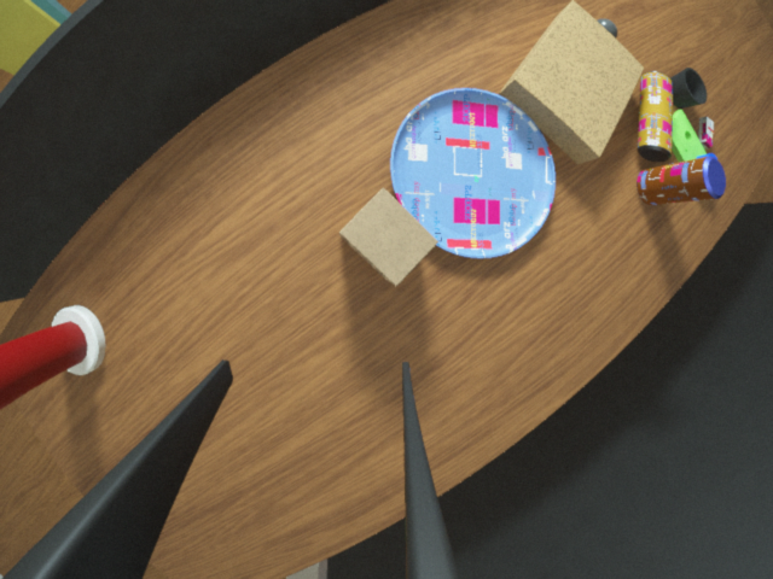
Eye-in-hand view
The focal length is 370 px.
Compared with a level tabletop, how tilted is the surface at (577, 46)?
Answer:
0 degrees
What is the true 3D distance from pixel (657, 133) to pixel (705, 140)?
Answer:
17.5 centimeters
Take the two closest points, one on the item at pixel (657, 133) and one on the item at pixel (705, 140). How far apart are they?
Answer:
11.4 centimeters
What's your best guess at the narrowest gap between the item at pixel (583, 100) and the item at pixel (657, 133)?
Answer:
2.0 centimeters
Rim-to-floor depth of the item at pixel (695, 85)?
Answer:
4.4 centimeters
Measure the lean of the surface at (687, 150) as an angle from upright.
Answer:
89 degrees
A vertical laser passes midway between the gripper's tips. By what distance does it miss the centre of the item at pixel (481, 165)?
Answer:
21.1 centimeters
